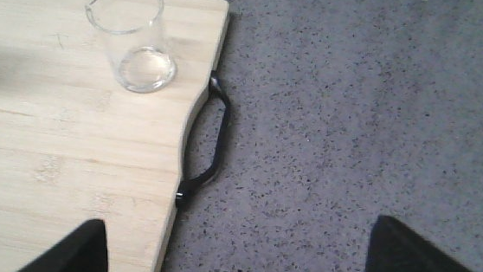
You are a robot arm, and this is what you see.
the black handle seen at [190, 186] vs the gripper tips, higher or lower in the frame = Higher.
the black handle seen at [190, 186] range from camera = 269 mm.
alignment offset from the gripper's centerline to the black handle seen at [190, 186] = 33 mm left / 56 mm down.
